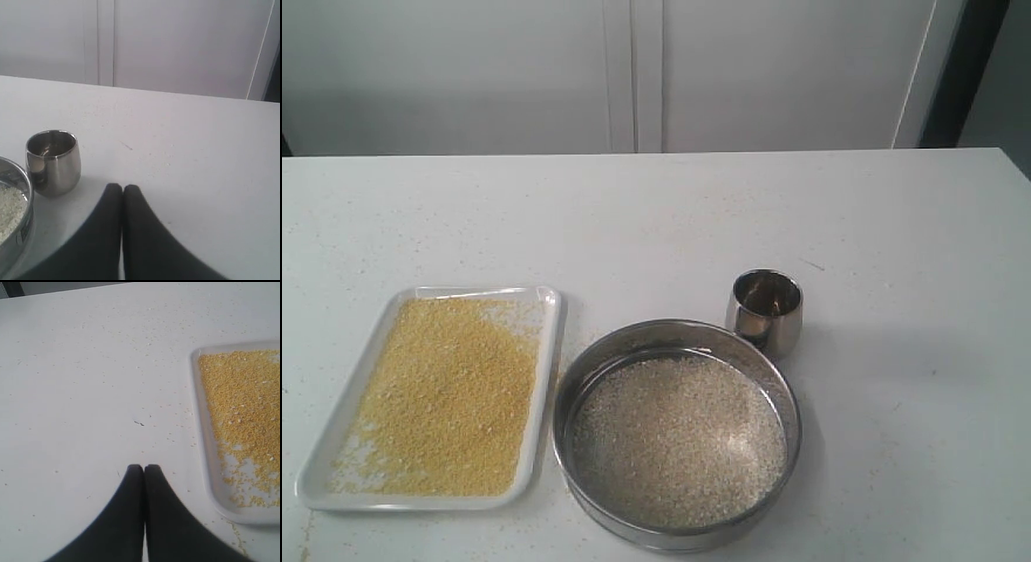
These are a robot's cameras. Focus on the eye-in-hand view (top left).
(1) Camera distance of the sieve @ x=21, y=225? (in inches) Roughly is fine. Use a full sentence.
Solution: The distance from the camera to the sieve @ x=21, y=225 is 12 in.
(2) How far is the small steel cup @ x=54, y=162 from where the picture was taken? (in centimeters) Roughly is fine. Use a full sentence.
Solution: The small steel cup @ x=54, y=162 lies at roughly 38 cm from the camera.
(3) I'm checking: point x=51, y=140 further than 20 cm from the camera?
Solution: yes
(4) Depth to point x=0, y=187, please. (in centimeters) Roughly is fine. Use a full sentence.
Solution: Seen from the camera, point x=0, y=187 lies at a depth of 40 cm.
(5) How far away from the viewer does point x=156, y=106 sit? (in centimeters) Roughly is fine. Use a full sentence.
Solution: Point x=156, y=106 is at a depth of 69 cm.
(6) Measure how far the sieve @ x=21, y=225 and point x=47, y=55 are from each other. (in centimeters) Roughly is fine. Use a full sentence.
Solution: Point x=47, y=55 lies at a distance from the sieve @ x=21, y=225 of about 99 cm.
